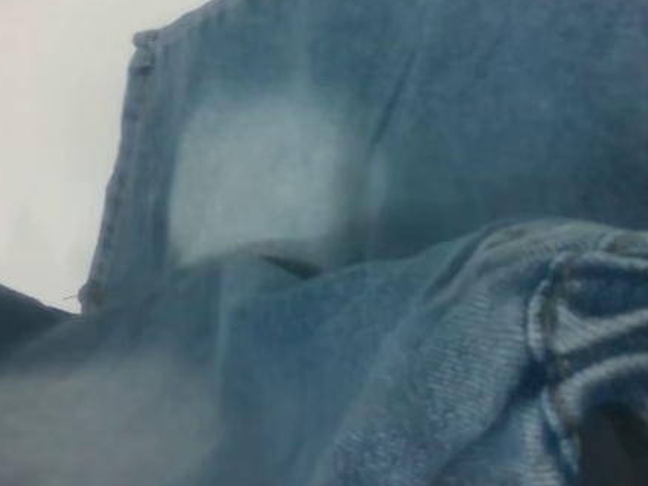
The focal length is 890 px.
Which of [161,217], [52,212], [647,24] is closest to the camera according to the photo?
[647,24]

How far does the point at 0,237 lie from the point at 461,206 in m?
0.508

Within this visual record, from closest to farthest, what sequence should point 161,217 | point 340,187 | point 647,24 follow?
1. point 647,24
2. point 340,187
3. point 161,217

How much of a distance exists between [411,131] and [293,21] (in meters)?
0.112

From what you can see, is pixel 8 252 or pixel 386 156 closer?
pixel 386 156

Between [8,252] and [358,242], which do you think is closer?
[358,242]

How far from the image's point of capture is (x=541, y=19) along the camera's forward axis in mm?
326

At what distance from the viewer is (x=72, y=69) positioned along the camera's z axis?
0.680m

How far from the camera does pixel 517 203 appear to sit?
0.312m

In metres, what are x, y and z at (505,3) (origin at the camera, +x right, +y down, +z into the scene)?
(0.069, -0.091, 0.342)

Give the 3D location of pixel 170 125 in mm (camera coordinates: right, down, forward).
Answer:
(-91, -69, 527)

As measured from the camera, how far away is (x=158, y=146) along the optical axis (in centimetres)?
53.5

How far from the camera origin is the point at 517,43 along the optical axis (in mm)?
332

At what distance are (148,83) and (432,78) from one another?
256 millimetres

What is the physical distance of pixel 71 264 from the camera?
0.618 metres

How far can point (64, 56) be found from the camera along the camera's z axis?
697 millimetres

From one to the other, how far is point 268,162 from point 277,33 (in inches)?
2.69

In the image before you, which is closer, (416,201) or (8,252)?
(416,201)

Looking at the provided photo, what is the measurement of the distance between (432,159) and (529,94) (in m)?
0.047

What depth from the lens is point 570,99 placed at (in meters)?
0.306

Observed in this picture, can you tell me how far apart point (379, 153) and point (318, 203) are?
0.039 meters

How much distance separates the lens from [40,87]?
0.725 m

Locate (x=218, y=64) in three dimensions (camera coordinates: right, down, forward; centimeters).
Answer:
(-5.8, -9.8, 48.9)
